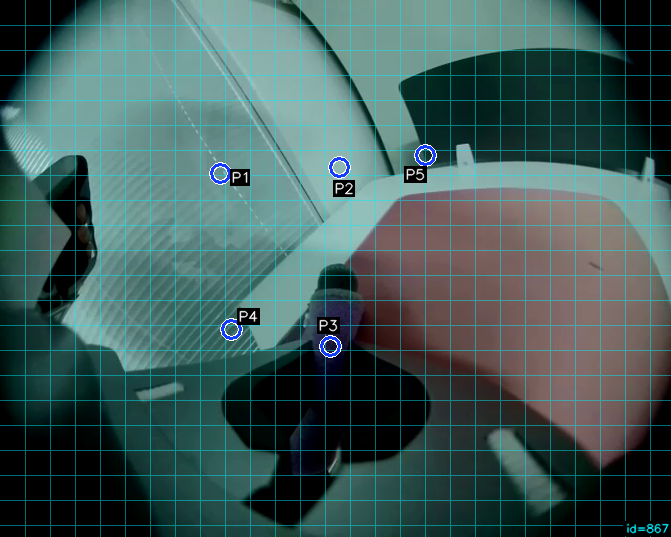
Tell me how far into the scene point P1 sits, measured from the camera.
About 31.8 cm.
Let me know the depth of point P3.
About 8.8 cm.
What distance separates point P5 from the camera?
About 36.5 cm.
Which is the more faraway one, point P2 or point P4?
Point P2.
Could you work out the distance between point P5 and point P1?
About 55.4 cm.
